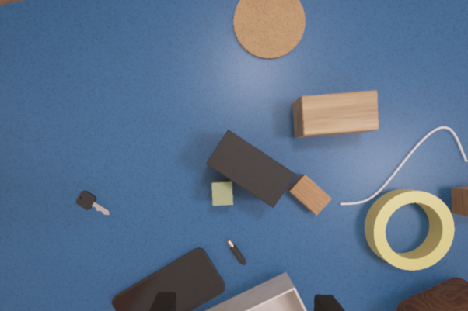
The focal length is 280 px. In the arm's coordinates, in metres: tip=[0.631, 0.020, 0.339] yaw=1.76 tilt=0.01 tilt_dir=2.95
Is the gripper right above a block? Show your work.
Block: at (222, 192)
Where the gripper would land: (227, 200)
Error right in the picture ≈ -0.008 m
Error up in the picture ≈ 0.016 m
Picture right, in the arm's axes = (cos(yaw), sin(yaw)) = (cos(1.76), sin(1.76)) = (-0.188, 0.982)
Picture up, in the arm's axes = (-sin(yaw), cos(yaw)) = (-0.982, -0.188)
Move = error right × picture right + error up × picture up = -0.008 × (-0.188, 0.982) + 0.016 × (-0.982, -0.188) = (-0.014, -0.011) m
Target = tip + move = (0.631, 0.020) + (-0.014, -0.011) = (0.617, 0.009) m
Length of the move = √((-0.014)² + (-0.011)²) = 0.018 m
Lined up (within 0.02 m)? 0.018 < 0.02, so yes
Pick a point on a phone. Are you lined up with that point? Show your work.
Phone: at (173, 277)
Where the gripper would land: (227, 200)
Error right in the picture ≈ -0.073 m
Error up in the picture ≈ -0.107 m
Picture right, in the arm's axes = (cos(yaw), sin(yaw)) = (cos(1.76), sin(1.76)) = (-0.188, 0.982)
Picture up, in the arm's axes = (-sin(yaw), cos(yaw)) = (-0.982, -0.188)
Move = error right × picture right + error up × picture up = -0.073 × (-0.188, 0.982) + (-0.107) × (-0.982, -0.188) = (0.119, -0.052) m
Target = tip + move = (0.631, 0.020) + (0.119, -0.052) = (0.750, -0.032) m
Length of the move = √(0.119² + (-0.052)²) = 0.130 m
Lined up (within 0.02 m)? 0.130 ≥ 0.02, so no
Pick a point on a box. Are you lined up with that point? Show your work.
Box: at (250, 168)
Where the gripper would land: (227, 200)
Error right in the picture ≈ 0.023 m
Error up in the picture ≈ 0.047 m
Picture right, in the arm's axes = (cos(yaw), sin(yaw)) = (cos(1.76), sin(1.76)) = (-0.188, 0.982)
Picture up, in the arm's axes = (-sin(yaw), cos(yaw)) = (-0.982, -0.188)
Move = error right × picture right + error up × picture up = 0.023 × (-0.188, 0.982) + 0.047 × (-0.982, -0.188) = (-0.050, 0.014) m
Target = tip + move = (0.631, 0.020) + (-0.050, 0.014) = (0.581, 0.034) m
Length of the move = √((-0.050)² + 0.014²) = 0.052 m
Lined up (within 0.02 m)? 0.052 ≥ 0.02, so no
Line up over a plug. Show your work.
Plug: at (236, 253)
Where the gripper would land: (227, 200)
Error right in the picture ≈ 0.013 m
Error up in the picture ≈ -0.072 m
Picture right, in the arm's axes = (cos(yaw), sin(yaw)) = (cos(1.76), sin(1.76)) = (-0.188, 0.982)
Picture up, in the arm's axes = (-sin(yaw), cos(yaw)) = (-0.982, -0.188)
Move = error right × picture right + error up × picture up = 0.013 × (-0.188, 0.982) + (-0.072) × (-0.982, -0.188) = (0.068, 0.026) m
Target = tip + move = (0.631, 0.020) + (0.068, 0.026) = (0.699, 0.046) m
Length of the move = √(0.068² + 0.026²) = 0.073 m
Lined up before moving (within 0.02 m)? 0.073 ≥ 0.02, so no
